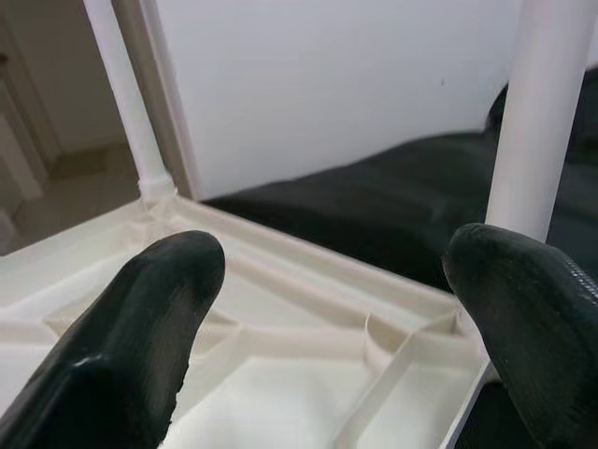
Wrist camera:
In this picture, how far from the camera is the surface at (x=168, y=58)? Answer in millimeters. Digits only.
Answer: 508
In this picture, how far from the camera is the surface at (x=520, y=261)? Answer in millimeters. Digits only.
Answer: 73
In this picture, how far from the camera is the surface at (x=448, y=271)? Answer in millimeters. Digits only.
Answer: 102
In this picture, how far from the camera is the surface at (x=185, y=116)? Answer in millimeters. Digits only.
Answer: 543
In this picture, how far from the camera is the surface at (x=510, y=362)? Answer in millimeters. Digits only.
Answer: 75
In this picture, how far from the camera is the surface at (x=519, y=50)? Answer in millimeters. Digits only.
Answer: 191
